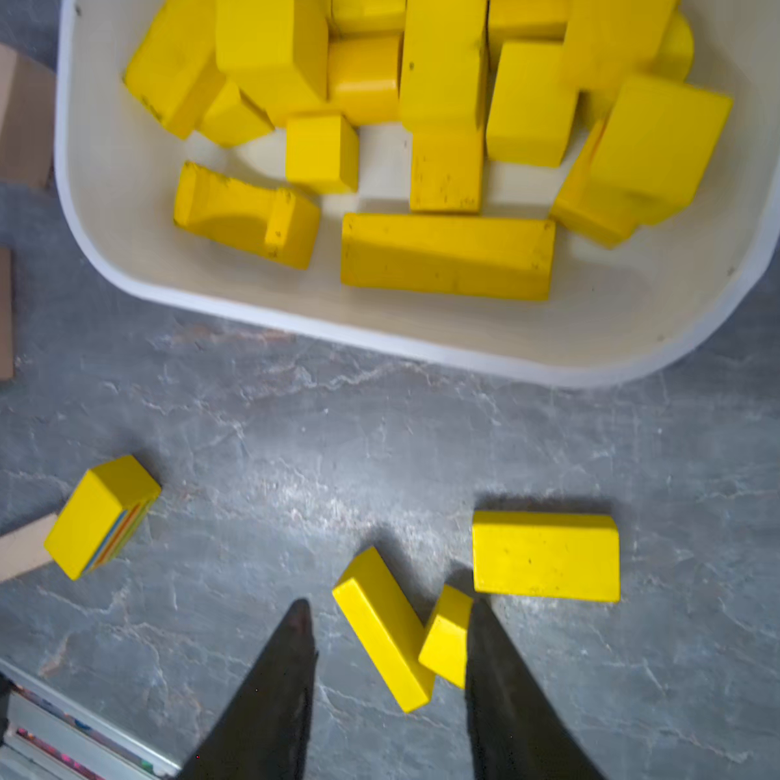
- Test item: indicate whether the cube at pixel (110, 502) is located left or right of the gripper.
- Going by the photo, left.
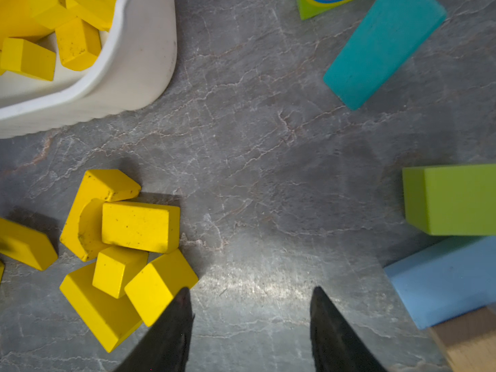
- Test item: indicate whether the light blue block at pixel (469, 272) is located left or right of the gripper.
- Going by the photo, right.
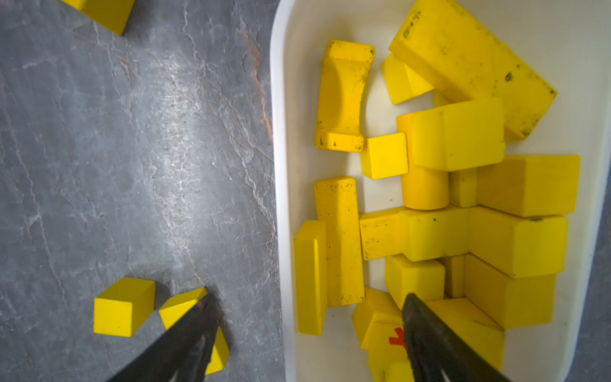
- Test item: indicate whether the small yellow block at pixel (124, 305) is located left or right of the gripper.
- Going by the photo, left.
